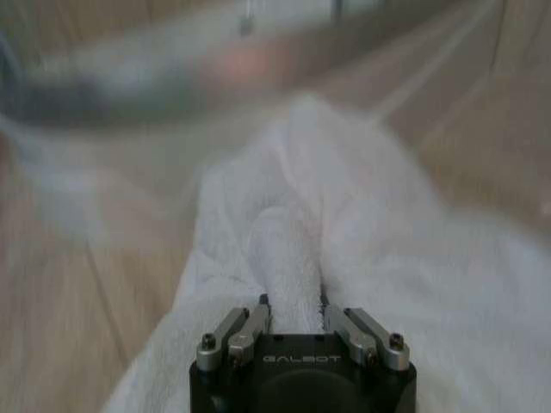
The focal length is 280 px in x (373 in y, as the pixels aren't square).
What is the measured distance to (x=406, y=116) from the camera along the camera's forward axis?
20.40 inches

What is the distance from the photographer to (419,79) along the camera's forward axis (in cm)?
51.6

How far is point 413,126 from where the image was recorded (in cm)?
53.7

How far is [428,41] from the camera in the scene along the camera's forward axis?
506 mm

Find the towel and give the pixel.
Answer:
[292,250]
